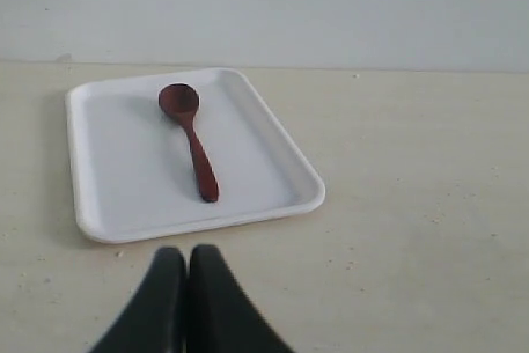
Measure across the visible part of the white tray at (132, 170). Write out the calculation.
True span ≈ 19.7 cm
Opposite edges: (72, 167), (290, 138)
Span in the image = √((290 - 72)² + (167 - 138)²) = 220 px
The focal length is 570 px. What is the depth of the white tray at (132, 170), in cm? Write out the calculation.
Depth = focal length · true span / span in the image = 570 · 19.7 / 220 = 51.0 cm
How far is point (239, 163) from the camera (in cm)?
50.2
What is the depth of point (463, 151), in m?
0.518
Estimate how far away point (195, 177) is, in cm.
48.4
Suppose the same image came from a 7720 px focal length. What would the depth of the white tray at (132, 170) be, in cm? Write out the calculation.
Depth = focal length · true span / span in the image = 7720 · 19.7 / 220 = 691.3 cm
